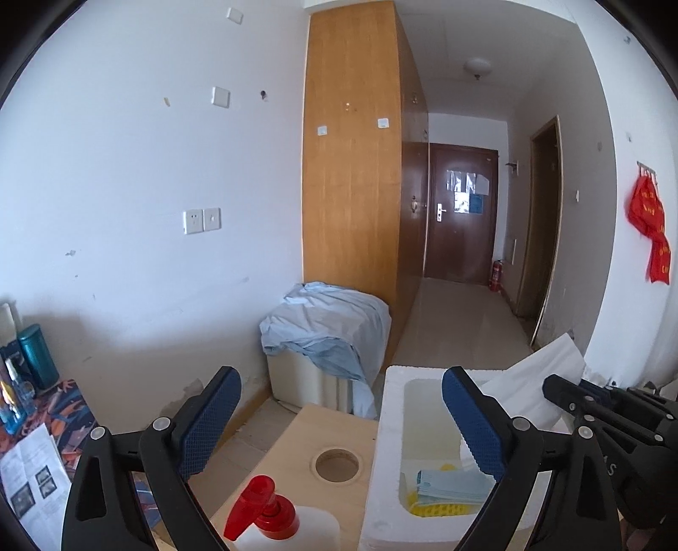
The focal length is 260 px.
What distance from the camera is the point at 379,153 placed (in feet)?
4.017

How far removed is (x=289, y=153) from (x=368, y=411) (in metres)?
1.404

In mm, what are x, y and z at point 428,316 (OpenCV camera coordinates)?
(857, 211, 2450)

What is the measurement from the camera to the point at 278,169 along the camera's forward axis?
1.195 meters

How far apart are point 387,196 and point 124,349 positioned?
1.341m

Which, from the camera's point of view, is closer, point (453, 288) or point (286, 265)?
point (286, 265)

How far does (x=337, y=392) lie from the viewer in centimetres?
118.8

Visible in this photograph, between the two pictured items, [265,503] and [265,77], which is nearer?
[265,503]

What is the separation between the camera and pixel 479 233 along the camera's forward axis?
3245 millimetres

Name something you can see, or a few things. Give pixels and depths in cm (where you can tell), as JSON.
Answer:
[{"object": "red trigger", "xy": [265, 509], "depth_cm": 9.3}, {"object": "white foam box", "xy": [384, 458], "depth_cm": 15.1}, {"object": "folded light-blue cloth", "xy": [449, 485]}, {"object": "table", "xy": [337, 464], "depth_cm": 30.9}]

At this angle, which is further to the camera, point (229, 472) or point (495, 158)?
point (495, 158)

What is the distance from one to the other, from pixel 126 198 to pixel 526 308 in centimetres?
323.0

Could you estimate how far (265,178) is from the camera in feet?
3.674

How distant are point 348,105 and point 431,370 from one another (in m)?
1.470

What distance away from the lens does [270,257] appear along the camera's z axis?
1.272 meters

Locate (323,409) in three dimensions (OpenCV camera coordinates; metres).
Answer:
(-0.028, 0.188, 0.400)

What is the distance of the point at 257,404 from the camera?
50.62 inches

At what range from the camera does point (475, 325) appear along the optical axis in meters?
2.257
